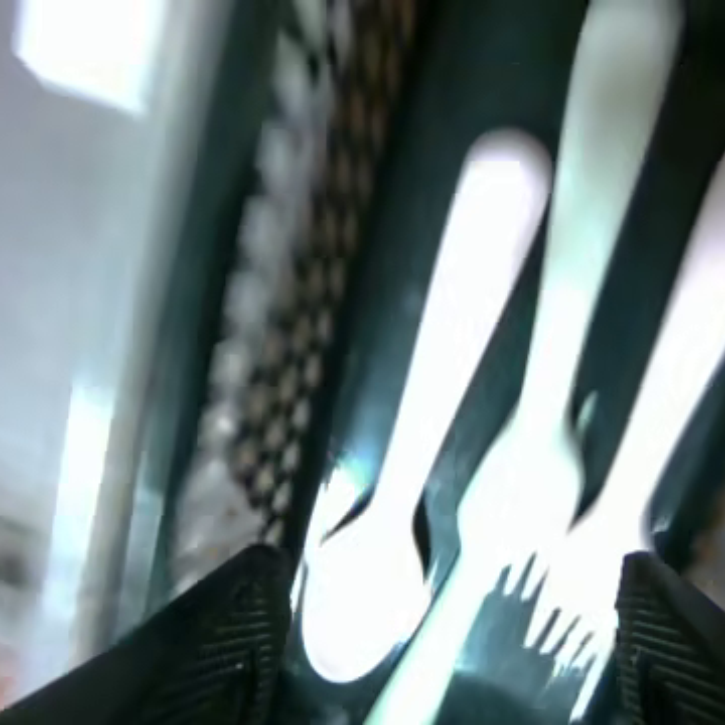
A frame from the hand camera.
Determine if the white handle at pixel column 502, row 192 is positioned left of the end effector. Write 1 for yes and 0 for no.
0
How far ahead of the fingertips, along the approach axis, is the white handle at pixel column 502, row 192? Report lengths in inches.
3.5
